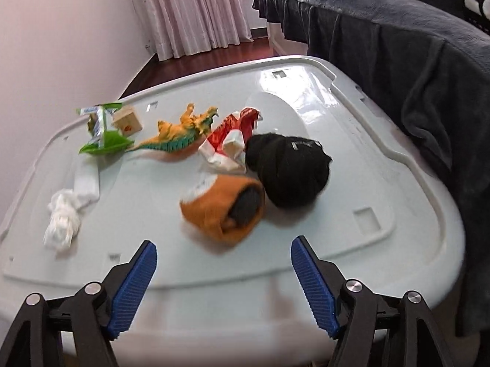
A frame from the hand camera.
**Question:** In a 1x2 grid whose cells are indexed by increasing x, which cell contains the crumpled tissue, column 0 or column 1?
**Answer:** column 0

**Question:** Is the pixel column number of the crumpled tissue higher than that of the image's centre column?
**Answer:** no

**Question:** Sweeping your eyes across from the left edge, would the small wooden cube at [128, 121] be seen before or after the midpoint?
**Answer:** before

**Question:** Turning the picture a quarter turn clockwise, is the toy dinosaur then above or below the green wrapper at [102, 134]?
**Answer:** below

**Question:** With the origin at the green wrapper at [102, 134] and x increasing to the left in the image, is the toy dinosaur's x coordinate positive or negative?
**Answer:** negative

